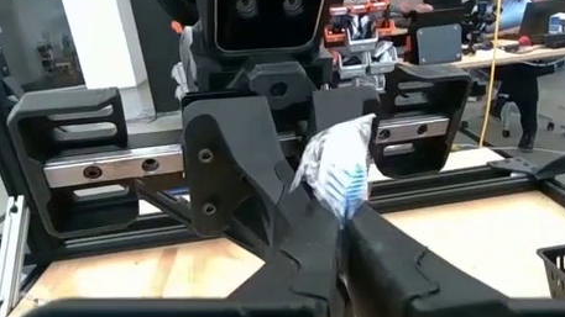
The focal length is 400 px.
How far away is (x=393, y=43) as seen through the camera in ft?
7.03

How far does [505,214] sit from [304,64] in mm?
485

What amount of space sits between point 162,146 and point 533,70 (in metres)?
2.85

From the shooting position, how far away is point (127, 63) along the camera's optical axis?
501.0cm

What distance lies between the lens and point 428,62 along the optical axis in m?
2.04

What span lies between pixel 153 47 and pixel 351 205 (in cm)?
438.7

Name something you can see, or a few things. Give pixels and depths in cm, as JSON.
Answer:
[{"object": "wrapper", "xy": [338, 174], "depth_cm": 9.8}]

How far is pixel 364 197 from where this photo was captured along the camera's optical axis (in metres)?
0.10

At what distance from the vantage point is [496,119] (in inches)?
125.43

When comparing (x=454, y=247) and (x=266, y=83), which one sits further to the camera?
(x=454, y=247)

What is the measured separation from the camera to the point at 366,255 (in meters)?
0.08

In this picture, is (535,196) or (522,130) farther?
(522,130)

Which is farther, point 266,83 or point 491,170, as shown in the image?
point 491,170

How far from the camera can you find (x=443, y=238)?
51.0 centimetres

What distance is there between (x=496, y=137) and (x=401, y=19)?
55.61 inches

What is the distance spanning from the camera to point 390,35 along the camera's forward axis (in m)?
2.08

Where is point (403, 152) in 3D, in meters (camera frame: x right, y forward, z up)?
(0.058, 0.188, 0.003)

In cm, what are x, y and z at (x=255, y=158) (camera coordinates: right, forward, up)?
(-0.9, 13.6, 0.0)
